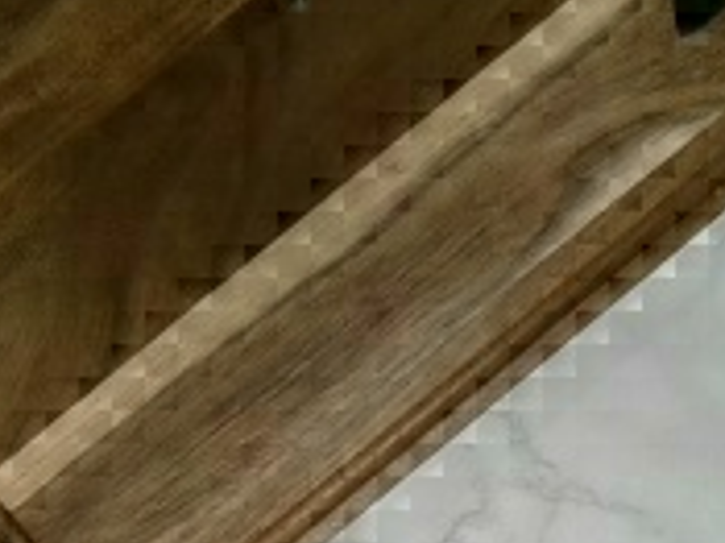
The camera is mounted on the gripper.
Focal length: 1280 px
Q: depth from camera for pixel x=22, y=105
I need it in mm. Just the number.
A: 443
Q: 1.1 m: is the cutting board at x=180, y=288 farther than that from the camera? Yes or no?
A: no
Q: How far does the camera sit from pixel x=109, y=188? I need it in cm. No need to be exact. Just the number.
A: 44
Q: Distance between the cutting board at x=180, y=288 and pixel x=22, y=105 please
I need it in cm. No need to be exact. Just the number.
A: 9
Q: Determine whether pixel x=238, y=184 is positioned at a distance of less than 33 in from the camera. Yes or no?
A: yes
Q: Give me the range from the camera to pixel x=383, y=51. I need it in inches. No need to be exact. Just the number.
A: 18
